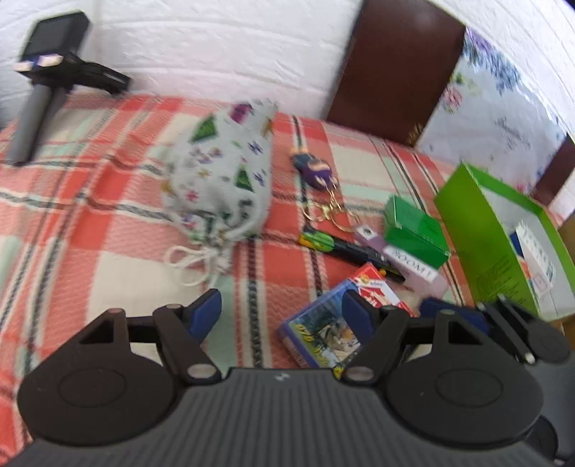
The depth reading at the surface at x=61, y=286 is 0.13 m.
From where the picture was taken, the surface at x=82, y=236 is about 0.16 m away.
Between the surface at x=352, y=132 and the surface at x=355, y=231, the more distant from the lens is the surface at x=352, y=132.
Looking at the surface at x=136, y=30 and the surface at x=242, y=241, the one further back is the surface at x=136, y=30.
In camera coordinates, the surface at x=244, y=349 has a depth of 0.15 m.
